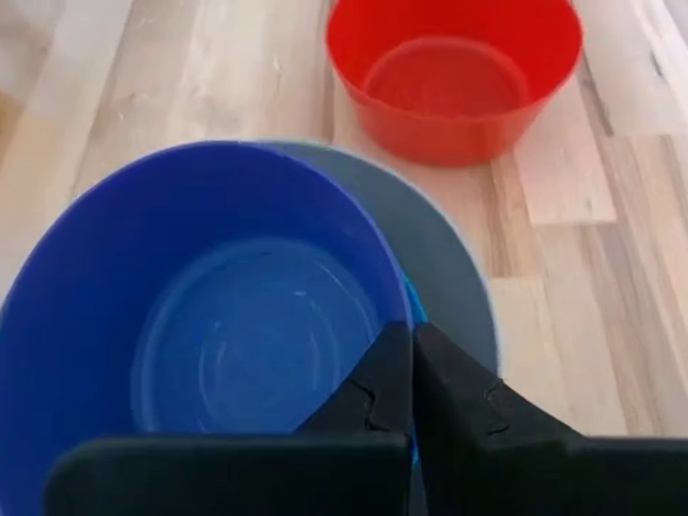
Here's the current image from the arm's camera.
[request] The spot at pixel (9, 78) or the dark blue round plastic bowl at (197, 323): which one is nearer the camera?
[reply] dark blue round plastic bowl at (197, 323)
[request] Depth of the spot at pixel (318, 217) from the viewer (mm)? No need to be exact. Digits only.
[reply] 139
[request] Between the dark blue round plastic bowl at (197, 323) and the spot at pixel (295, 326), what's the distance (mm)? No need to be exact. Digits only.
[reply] 35
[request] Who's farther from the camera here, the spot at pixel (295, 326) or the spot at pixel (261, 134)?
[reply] spot at pixel (261, 134)
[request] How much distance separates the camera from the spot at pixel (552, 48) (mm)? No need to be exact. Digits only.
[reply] 225
